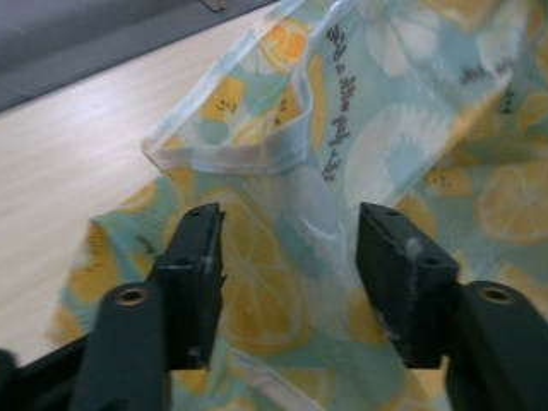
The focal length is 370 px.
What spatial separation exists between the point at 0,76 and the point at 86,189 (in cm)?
154.9

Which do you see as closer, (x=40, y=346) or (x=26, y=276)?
(x=40, y=346)

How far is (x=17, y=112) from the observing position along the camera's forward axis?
1.046 feet

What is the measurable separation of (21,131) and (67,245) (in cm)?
13.2

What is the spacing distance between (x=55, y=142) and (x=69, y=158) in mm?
24

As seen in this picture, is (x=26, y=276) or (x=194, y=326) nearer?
(x=194, y=326)

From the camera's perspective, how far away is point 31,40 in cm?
154.0

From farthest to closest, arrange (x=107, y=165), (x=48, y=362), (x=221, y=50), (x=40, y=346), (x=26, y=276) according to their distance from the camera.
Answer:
(x=221, y=50), (x=107, y=165), (x=26, y=276), (x=40, y=346), (x=48, y=362)

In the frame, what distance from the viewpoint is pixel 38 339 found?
0.691 ft

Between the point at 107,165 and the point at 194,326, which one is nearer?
the point at 194,326

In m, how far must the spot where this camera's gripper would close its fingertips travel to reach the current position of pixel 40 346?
0.185

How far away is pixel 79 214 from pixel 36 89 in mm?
1403

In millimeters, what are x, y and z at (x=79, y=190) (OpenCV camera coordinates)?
(-145, -11, 270)

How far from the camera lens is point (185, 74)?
0.343 metres

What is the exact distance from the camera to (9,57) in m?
1.470

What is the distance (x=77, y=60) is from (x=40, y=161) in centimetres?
142.6

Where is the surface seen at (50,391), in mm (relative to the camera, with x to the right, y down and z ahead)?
(-38, 31, 61)

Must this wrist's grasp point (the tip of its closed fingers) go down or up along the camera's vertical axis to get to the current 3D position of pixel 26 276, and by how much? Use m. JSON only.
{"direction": "down", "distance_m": 0.038}

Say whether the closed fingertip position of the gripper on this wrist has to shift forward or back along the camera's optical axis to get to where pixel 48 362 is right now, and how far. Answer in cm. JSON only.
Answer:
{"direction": "back", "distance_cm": 5.2}

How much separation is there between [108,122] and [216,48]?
0.428 feet

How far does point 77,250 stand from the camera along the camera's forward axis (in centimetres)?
24.3

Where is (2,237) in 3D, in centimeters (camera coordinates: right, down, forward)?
(-18.8, 2.2, 24.9)

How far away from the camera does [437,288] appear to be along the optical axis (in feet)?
0.228

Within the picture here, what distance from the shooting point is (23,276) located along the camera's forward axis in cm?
23.3

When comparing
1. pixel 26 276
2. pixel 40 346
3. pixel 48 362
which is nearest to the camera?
pixel 48 362

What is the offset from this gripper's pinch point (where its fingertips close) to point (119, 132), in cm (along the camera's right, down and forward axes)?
(-13.4, -6.8, 19.0)

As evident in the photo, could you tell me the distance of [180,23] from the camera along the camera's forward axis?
5.239 feet
